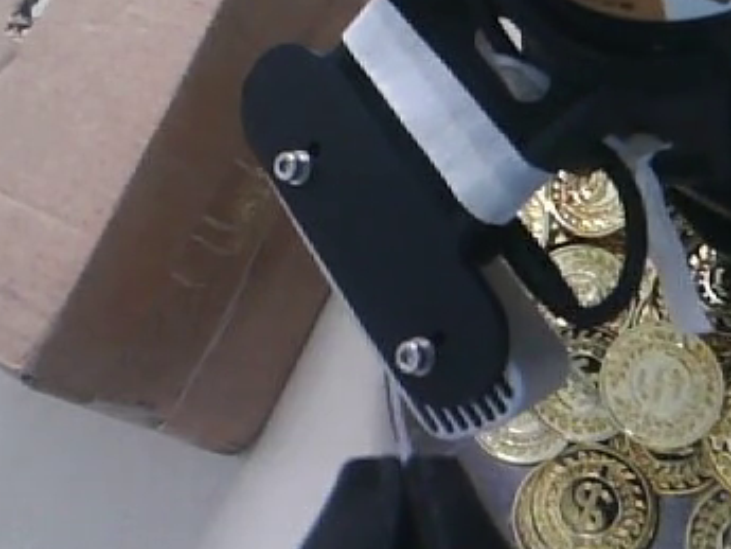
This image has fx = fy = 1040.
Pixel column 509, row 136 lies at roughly 6.9 inches from the camera.
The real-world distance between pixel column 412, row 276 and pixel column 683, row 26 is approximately 2.4 inches.
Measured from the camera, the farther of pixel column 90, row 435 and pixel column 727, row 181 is pixel column 90, row 435.
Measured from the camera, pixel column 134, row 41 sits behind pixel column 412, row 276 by 3.9 inches.
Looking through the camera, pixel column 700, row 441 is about 11.1 inches away.
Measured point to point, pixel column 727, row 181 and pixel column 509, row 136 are 1.6 inches apart.
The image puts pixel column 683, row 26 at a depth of 5.9 inches.
